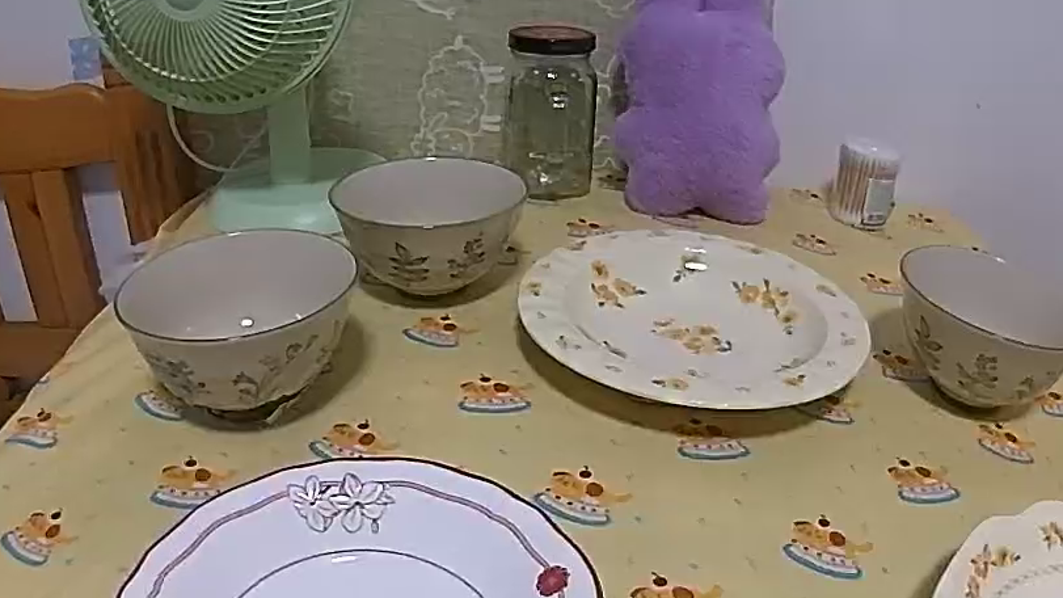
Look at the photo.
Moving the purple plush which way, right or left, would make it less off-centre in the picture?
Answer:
left
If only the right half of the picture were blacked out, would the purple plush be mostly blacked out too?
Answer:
yes
